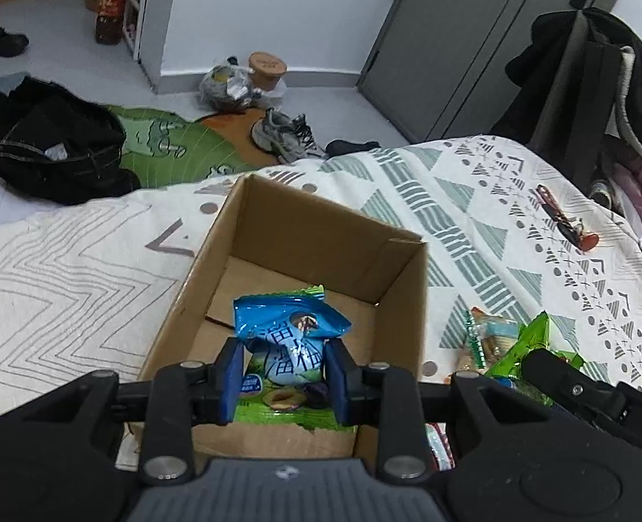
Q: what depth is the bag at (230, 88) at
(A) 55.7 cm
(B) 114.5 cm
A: (B) 114.5 cm
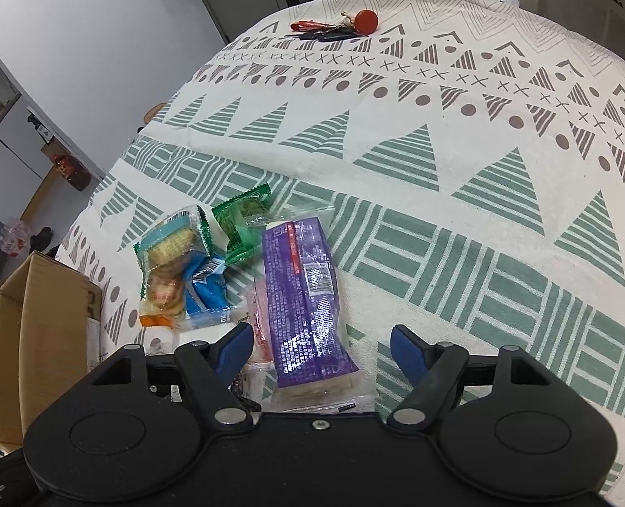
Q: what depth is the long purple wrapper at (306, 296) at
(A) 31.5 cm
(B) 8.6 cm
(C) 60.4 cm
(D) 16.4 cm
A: (D) 16.4 cm
